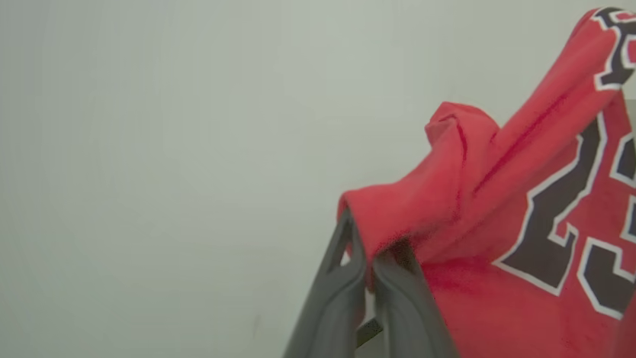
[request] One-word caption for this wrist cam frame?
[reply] Jersey
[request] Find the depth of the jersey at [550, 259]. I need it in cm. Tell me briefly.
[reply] 12.7cm from the camera.
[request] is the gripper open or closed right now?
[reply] It's closed, with the fingertips together on the red fabric.
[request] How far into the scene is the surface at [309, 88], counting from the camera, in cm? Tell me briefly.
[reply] Around 59.0cm.
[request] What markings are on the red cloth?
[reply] It has big black characters with white outlines.
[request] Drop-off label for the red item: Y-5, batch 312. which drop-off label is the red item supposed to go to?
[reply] Label Y-5
